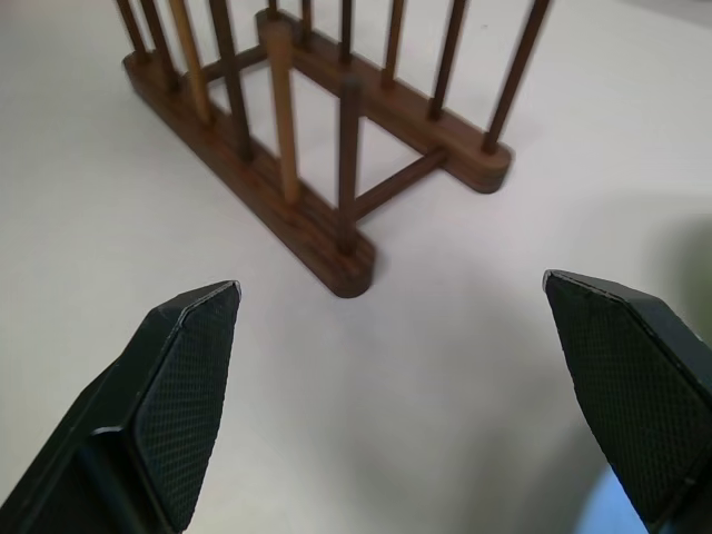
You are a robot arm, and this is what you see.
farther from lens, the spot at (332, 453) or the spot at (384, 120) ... The spot at (384, 120)
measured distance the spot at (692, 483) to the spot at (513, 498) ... 3.8 in
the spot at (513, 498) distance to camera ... 5.7 in
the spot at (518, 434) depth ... 6.2 in
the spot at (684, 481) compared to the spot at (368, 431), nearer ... The spot at (684, 481)
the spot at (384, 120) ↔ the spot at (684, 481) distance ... 9.1 in
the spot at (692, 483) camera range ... 2.4 in
